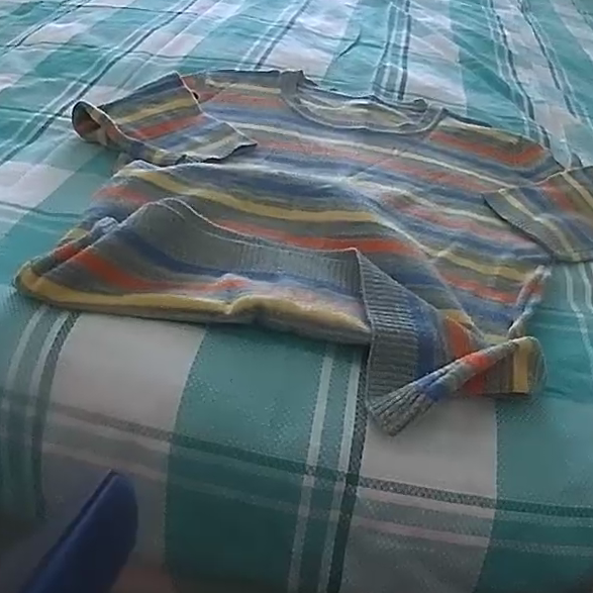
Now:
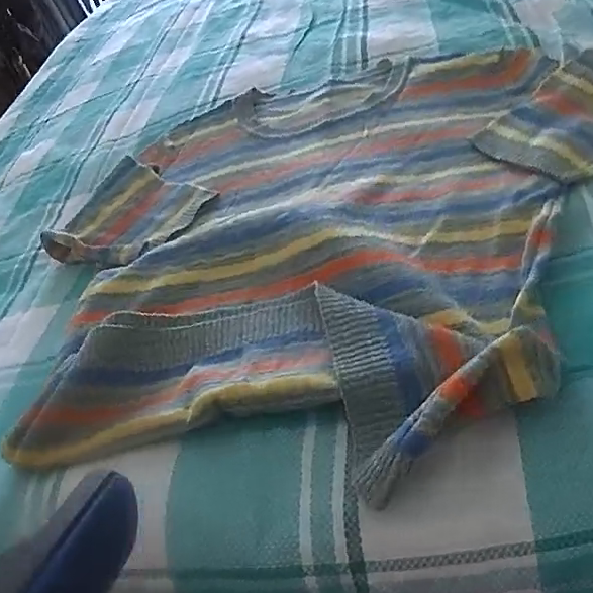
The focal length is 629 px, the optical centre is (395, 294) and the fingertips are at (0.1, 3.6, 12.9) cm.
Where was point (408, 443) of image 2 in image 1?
[432, 390]
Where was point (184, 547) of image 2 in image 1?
[198, 418]
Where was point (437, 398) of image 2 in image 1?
[463, 364]
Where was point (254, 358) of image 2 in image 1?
[290, 286]
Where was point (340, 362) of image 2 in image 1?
[374, 315]
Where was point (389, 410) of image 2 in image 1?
[403, 366]
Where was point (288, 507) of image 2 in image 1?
[303, 413]
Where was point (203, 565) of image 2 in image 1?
[213, 440]
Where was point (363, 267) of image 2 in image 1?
[394, 253]
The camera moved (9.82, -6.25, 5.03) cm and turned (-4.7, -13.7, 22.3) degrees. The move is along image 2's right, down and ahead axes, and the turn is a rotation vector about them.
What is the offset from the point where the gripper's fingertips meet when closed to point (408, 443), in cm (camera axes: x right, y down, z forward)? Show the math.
Same point in image 1: (432, 390)
Lens distortion: small
With the camera's turn undone = (432, 390) rotated by (4.7, 13.7, -22.3) degrees = (609, 290)
Parallax in x = 609 - 408 = 201 px
Pixels from centre = 609 - 395 = 214 px
Depth = (focal length × move right - pixels from centre × move ahead) / parallax = (629 × 9.82 - 214 × 5.03) / 201 = (6176.78 - 1076.42) / 201 = 5100.36 / 201 = 25.4 cm
Right of the camera ≈ 0.5 cm
Down from the camera ≈ 6.2 cm
From the fingertips = (right, down, depth) - fingertips = (0.5, 6.2, 25.4) - (0.1, 3.6, 12.9) = (0.4, 2.6, 12.5) cm
Between the fingers? no
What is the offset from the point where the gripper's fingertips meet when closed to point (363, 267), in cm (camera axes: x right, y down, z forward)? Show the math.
Same point in image 1: (394, 253)
Lens distortion: small
With the camera's turn undone = (394, 253) rotated by (4.7, 13.7, -22.3) degrees = (518, 174)
Parallax in x = 518 - 363 = 155 px
Pixels from centre = 518 - 395 = 123 px
Depth = (focal length × move right - pixels from centre × move ahead) / parallax = (629 × 9.82 - 123 × 5.03) / 155 = (6176.78 - 618.69) / 155 = 5558.09 / 155 = 35.9 cm
Right of the camera = (x - centre x) × depth / focal length = (363 - 395) × 35.9 / 629 = -1.8 cm
Down from the camera = (y - centre y) × depth / focal length = (267 - 294) × 35.9 / 629 = -1.5 cm
From the fingertips = (right, down, depth) - fingertips = (-1.8, -1.5, 35.9) - (0.1, 3.6, 12.9) = (-1.9, -5.1, 23.0) cm
Between the fingers? no
